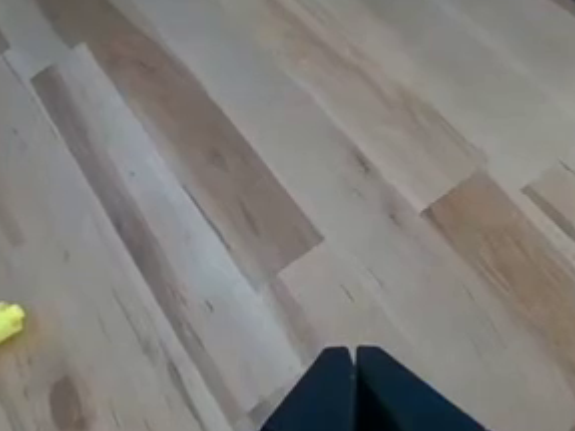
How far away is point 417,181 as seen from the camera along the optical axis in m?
0.33

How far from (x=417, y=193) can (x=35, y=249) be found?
0.22 m

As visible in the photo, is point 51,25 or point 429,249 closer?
point 429,249

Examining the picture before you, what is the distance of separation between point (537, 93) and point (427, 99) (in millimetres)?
56

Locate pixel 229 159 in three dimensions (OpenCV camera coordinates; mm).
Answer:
(-32, -31, 365)

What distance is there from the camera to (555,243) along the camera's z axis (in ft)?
0.96

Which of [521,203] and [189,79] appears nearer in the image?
[521,203]

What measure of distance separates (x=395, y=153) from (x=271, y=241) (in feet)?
0.26

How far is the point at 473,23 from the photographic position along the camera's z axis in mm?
366

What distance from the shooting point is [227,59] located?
0.40 meters

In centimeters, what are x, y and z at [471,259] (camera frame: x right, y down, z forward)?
(8.6, 2.1, 29.9)

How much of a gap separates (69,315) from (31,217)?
7.4 cm

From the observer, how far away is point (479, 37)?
360 millimetres

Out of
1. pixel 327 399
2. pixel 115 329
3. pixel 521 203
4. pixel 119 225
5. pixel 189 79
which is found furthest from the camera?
pixel 189 79

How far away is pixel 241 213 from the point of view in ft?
1.13

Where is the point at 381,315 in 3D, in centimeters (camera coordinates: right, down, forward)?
(4.4, 4.7, 29.8)

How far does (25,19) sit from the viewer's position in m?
0.47

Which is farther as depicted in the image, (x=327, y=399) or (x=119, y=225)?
(x=119, y=225)

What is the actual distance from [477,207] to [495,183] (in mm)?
15

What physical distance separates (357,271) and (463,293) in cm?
5.1

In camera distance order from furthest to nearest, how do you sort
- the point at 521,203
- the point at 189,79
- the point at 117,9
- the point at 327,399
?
the point at 117,9
the point at 189,79
the point at 521,203
the point at 327,399

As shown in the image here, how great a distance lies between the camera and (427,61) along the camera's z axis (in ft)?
1.19

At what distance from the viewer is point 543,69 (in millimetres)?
339
